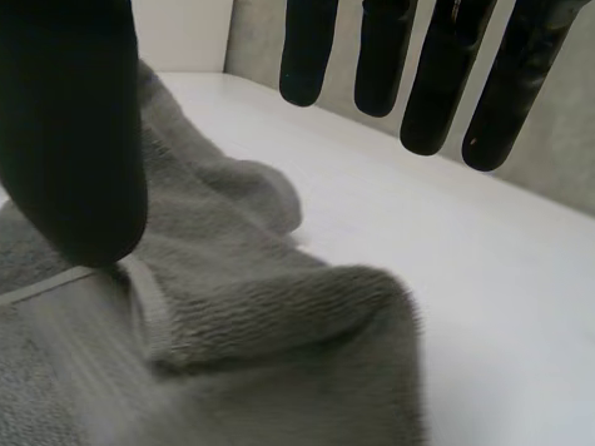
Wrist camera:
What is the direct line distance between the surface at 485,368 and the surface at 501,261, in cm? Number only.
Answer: 17.2
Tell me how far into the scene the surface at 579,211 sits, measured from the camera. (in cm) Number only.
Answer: 65.3
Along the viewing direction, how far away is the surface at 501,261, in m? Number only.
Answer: 0.482
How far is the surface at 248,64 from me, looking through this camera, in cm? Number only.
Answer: 96.9
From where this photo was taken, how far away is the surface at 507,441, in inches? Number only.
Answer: 11.4
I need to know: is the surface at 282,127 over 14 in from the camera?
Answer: yes
